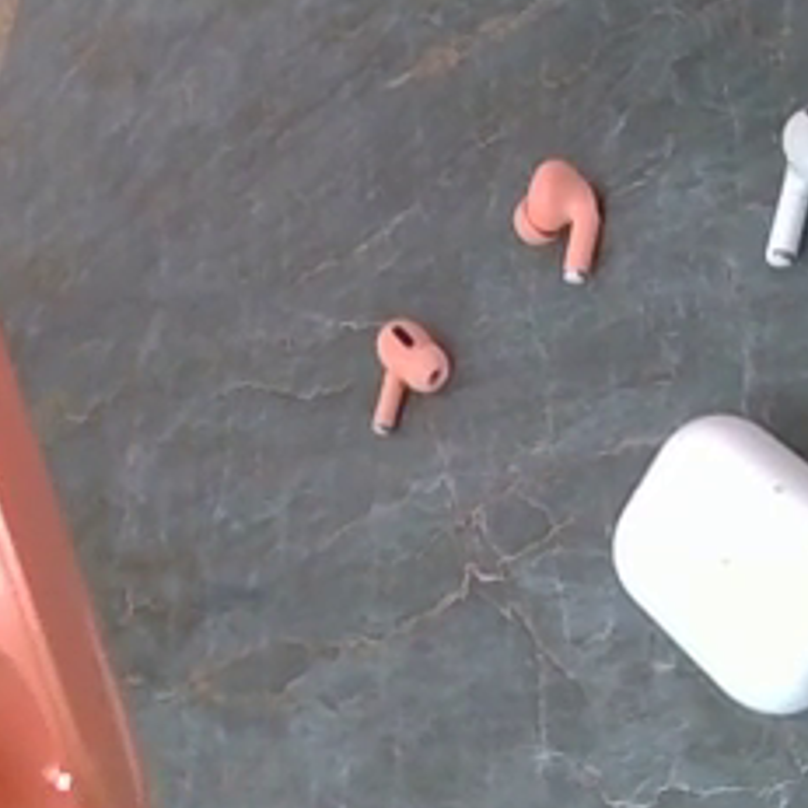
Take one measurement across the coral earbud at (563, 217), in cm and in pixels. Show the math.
Real size ≈ 2.2 cm
Opposite edges: (530, 187), (594, 246)
Size in the image = √((594 − 530)² + (246 − 187)²) = 87 px
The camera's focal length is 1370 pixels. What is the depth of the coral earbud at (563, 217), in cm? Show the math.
Depth = focal length × real size ÷ size in the image = 1370 × 2.2 ÷ 87 = 34.6 cm
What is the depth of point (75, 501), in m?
0.548
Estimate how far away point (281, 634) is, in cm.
41.3
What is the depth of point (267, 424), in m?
0.447
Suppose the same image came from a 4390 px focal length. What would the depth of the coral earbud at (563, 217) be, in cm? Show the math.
Depth = focal length × real size ÷ size in the image = 4390 × 2.2 ÷ 87 = 111.0 cm
